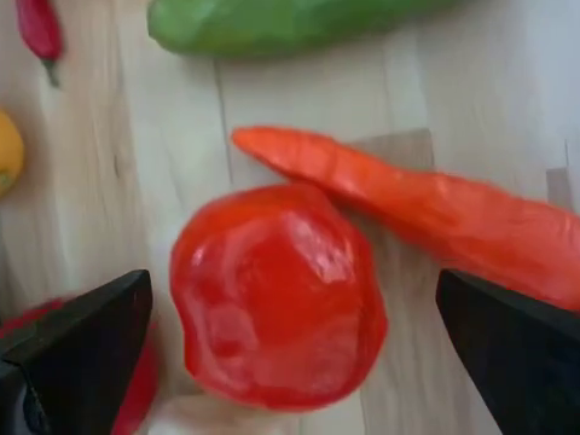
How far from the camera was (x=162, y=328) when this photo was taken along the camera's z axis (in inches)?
7.13

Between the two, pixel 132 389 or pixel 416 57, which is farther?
pixel 416 57

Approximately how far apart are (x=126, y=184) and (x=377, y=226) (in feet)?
0.387

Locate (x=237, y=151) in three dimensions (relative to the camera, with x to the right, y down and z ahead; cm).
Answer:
(-2.4, -3.0, 17.9)

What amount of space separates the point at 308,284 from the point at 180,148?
0.309 ft

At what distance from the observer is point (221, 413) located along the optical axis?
0.175 meters

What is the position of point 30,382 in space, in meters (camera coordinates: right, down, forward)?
(-0.040, 0.026, 0.057)

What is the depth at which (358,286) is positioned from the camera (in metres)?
0.136

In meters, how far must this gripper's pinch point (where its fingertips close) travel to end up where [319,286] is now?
0.021

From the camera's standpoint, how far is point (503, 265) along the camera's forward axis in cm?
14.8

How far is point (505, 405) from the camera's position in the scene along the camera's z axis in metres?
0.085

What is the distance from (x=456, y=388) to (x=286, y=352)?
9.1 cm

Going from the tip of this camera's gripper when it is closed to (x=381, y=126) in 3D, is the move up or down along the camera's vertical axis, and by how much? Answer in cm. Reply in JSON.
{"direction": "up", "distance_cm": 6.0}

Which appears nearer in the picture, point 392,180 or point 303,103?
point 392,180

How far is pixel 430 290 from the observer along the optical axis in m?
0.175

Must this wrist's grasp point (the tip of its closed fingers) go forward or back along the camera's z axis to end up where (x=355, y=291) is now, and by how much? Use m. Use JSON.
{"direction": "forward", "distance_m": 0.025}

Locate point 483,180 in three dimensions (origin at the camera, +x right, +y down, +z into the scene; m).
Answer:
(0.083, -0.016, 0.175)

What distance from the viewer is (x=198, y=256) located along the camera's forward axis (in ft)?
0.412

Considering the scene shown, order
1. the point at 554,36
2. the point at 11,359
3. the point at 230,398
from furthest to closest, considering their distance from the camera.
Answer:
the point at 554,36
the point at 230,398
the point at 11,359

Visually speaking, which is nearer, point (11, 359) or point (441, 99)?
point (11, 359)

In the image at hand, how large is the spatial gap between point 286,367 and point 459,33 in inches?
6.12

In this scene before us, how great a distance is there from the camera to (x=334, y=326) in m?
0.133

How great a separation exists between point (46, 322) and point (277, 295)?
0.231 ft

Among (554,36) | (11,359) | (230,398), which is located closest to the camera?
(11,359)

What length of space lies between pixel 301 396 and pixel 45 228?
14.4cm

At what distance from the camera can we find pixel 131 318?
0.090m

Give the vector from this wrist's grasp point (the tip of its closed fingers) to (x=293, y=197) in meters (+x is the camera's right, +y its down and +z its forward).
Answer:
(-0.001, -0.027, 0.024)
